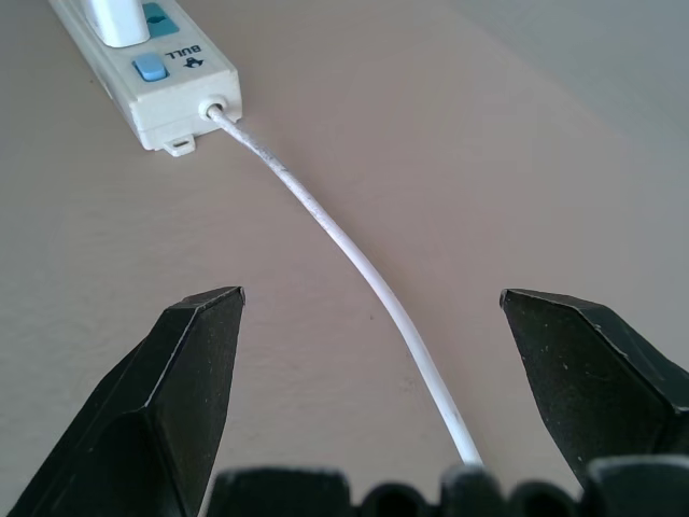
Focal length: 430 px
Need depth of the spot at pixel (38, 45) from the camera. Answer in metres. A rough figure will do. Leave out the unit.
0.29

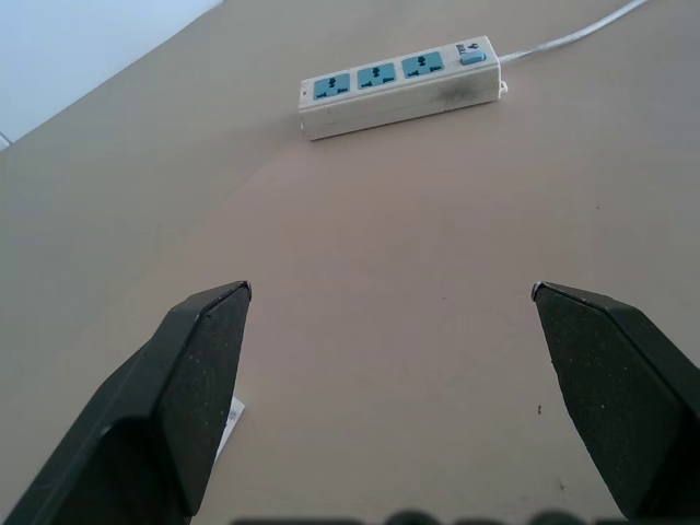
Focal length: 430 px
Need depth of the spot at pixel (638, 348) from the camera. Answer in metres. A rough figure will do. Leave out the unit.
0.07

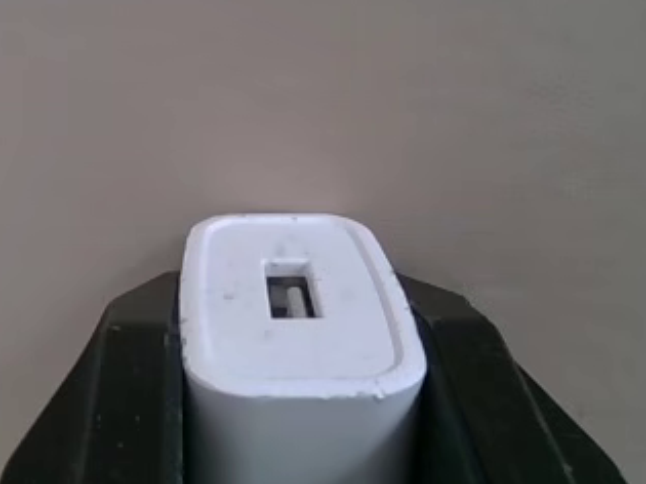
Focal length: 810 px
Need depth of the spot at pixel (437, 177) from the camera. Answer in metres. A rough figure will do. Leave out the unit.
0.11

